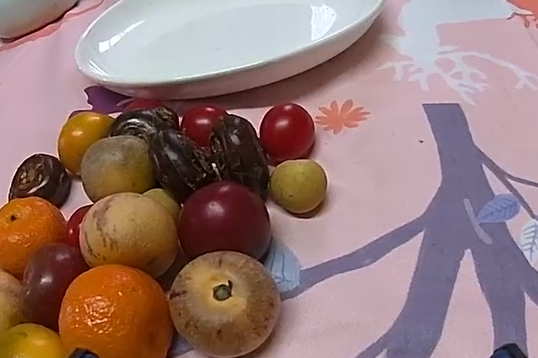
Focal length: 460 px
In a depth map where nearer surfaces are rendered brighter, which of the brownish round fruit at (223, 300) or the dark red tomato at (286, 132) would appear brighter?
the brownish round fruit
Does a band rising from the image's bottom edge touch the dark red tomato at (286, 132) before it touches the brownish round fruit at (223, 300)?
no
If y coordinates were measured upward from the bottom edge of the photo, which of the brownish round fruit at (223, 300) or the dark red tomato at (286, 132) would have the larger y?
the dark red tomato
